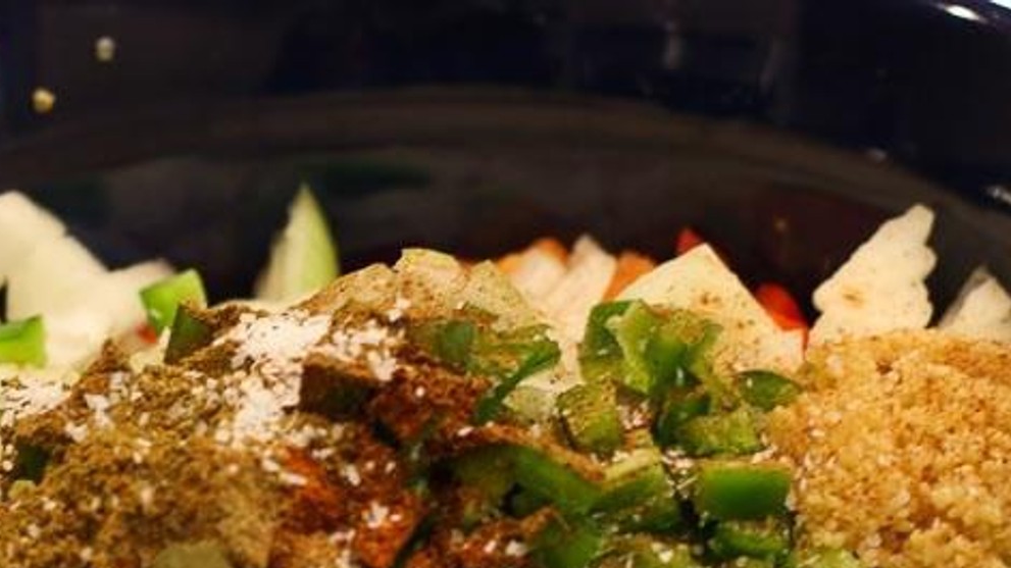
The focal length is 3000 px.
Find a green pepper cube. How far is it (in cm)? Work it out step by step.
Position in the image: (740, 488)
Endpoints: (693, 491), (790, 488)
Apparent size = sqrt((790 - 693)^2 + (491 - 488)^2) = 97 px
True size: about 1.3 cm
Distance from the camera = focal length * true size / apparent size = 3000 * 1.3 / 97 = 40.2 cm
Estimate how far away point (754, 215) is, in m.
0.504
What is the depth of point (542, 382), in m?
0.421
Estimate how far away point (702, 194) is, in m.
0.506
